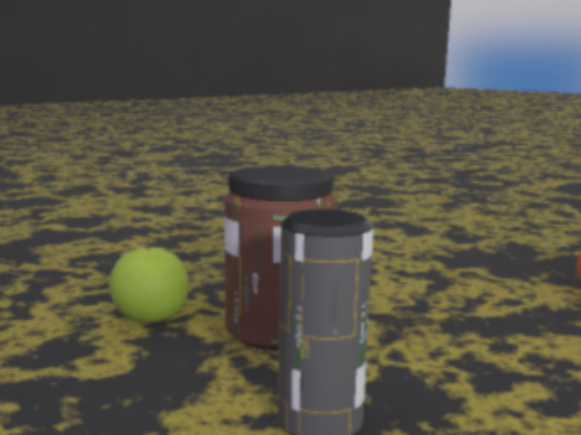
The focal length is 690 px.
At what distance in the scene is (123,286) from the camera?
0.56 m

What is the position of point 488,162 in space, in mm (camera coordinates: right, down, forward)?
(436, -120, 1568)

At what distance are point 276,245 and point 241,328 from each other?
0.08 m

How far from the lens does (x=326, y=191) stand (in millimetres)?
532

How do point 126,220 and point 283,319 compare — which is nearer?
point 283,319

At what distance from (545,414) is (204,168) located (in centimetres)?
106.1

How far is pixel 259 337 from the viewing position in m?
0.54

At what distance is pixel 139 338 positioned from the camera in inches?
21.97

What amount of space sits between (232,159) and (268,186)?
41.88 inches

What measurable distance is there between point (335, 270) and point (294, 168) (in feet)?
0.68

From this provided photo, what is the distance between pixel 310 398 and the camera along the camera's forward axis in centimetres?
40.1

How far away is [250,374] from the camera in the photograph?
49.9 cm

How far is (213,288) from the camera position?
0.69 metres

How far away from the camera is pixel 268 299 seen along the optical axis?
1.730ft

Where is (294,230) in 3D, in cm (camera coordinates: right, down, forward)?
(0.2, 0.8, 38.6)
